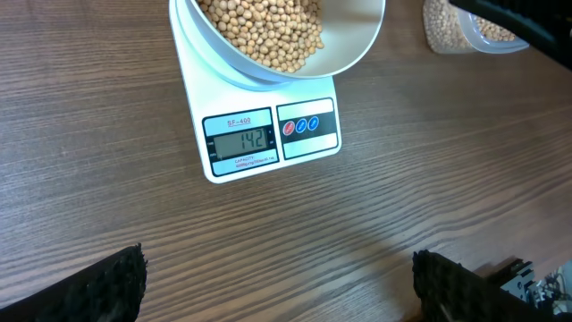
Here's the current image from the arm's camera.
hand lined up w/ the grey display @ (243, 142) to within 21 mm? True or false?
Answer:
false
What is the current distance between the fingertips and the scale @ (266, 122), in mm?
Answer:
201 mm
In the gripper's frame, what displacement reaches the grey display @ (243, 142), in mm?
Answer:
left 41 mm, down 33 mm, forward 184 mm
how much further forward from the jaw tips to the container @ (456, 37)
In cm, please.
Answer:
32.1 cm
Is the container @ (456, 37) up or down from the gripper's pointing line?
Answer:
up
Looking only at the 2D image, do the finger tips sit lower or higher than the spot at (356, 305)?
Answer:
higher
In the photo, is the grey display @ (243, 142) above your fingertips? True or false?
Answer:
true
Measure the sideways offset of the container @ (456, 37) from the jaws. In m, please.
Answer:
right 0.212 m
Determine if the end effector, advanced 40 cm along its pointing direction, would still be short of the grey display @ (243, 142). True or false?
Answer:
false
